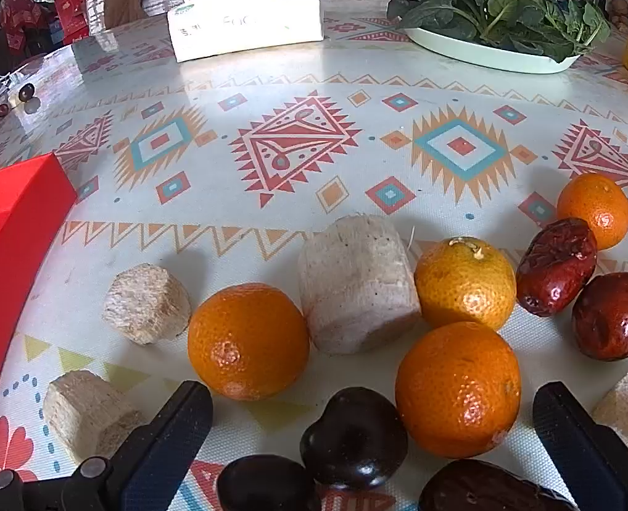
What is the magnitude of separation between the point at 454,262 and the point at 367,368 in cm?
4.4

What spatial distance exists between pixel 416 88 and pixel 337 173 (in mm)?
105

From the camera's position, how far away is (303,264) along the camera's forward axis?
116 mm

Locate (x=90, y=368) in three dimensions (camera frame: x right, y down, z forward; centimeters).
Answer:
(-9.3, 4.3, 13.1)

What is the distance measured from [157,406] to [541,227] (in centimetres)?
17.2

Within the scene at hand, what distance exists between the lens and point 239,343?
9.4 centimetres

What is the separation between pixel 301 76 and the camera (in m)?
0.259

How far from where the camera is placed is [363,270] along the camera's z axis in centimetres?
10.3

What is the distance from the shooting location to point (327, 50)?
292 millimetres

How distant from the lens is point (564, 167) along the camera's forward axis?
171mm

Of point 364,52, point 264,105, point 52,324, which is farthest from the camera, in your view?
point 364,52

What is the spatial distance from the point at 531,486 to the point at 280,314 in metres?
0.080

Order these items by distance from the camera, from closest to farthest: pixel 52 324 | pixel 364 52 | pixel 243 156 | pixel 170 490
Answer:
pixel 170 490
pixel 52 324
pixel 243 156
pixel 364 52

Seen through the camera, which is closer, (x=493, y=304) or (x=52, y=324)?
(x=493, y=304)

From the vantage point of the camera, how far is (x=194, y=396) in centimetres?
10.0

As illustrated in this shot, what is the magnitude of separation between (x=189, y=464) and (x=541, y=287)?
11.9cm

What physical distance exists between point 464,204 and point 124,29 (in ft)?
2.223

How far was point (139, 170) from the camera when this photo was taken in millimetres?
209

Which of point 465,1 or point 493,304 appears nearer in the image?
point 493,304

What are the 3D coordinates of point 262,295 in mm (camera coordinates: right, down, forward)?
(-14, 11, 101)

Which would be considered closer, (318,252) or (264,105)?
(318,252)

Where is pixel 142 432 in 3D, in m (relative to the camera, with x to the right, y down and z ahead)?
(-0.045, 0.043, 0.081)

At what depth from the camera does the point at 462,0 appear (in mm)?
245
